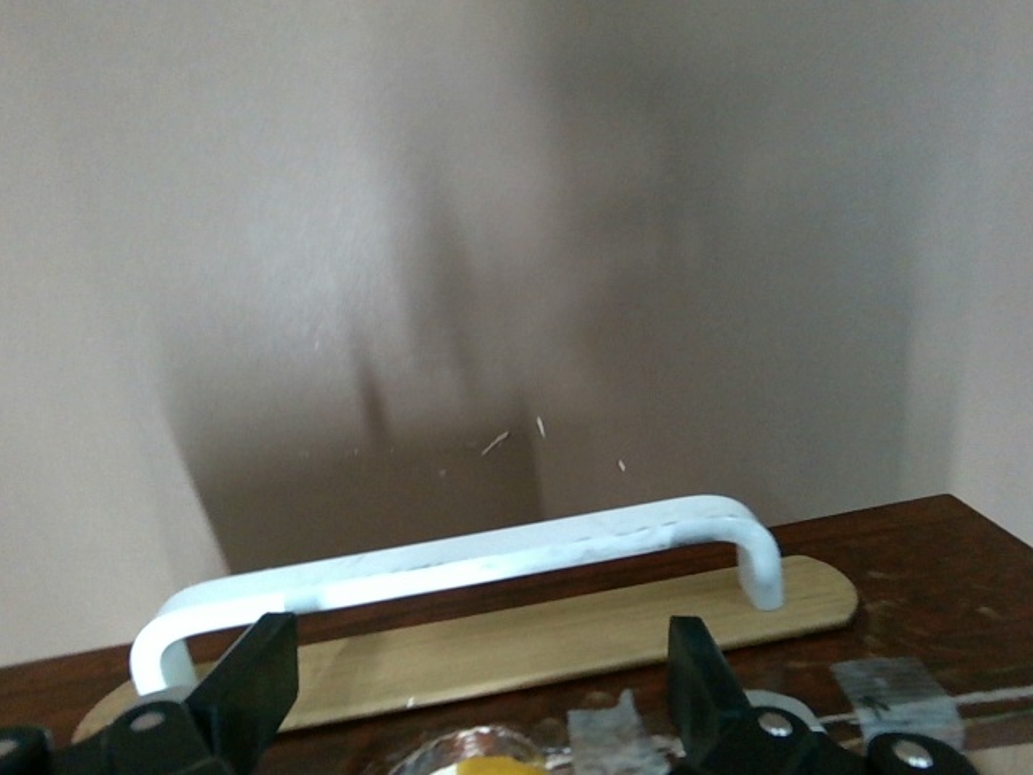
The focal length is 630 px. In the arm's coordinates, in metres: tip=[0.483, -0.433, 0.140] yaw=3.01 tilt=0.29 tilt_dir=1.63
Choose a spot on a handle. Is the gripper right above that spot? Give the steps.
Handle: at (464, 561)
Going straight down, the gripper lands at: (481, 412)
Offset right in the image: about -0.004 m
Offset up in the image: about 0.017 m (measured in the arm's xy plane; from this camera angle, the point appears below the landing spot)
Image right, in the arm's axes = (cos(yaw), sin(yaw)) = (cos(3.01), sin(3.01)) = (-0.991, 0.131)
Image up, in the arm's axes = (-sin(yaw), cos(yaw)) = (-0.131, -0.991)
Move = offset right * image right + offset up * image up = -0.004 * (-0.991, 0.131) + 0.017 * (-0.131, -0.991) = (0.002, -0.017) m
Goal = tip + move = (0.483, -0.433) + (0.002, -0.017) = (0.485, -0.450) m
Length of the move = sqrt(0.002^2 + (-0.017)^2) = 0.017 m
Lined up (within 0.02 m)? 0.017 < 0.02, so yes
